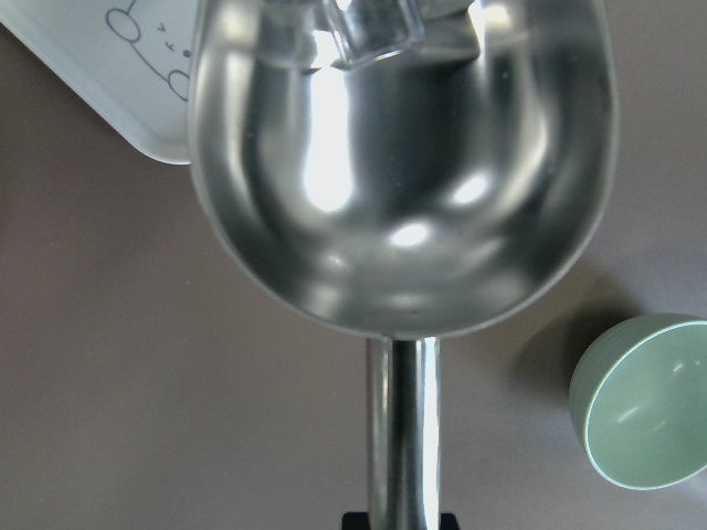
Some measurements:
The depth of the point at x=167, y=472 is three hundred sixty-two millimetres.
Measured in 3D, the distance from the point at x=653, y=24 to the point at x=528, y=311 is two hundred two millimetres.
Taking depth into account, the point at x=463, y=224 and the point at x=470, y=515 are three hundred sixty-six millimetres apart.
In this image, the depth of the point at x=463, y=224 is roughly one hundred thirty-five millimetres.
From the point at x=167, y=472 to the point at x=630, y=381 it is three hundred forty-nine millimetres.
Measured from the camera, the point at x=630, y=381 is three hundred ninety millimetres away.
